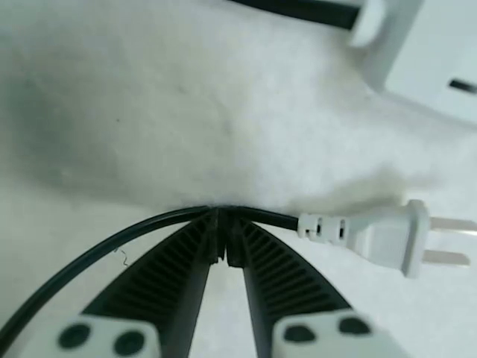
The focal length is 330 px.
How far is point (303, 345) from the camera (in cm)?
7.2
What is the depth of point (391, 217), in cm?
12.7
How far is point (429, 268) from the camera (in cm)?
15.5
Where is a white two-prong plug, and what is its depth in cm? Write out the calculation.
Location: (388, 235)
Edge pixels: (376, 263), (397, 206)
Size in pixels = sqrt((397 - 376)^2 + (263 - 206)^2) = 61 px
Real size ≈ 2.4 cm
Depth = focal length * real size / size in pixels = 330 * 2.4 / 61 = 13.0 cm
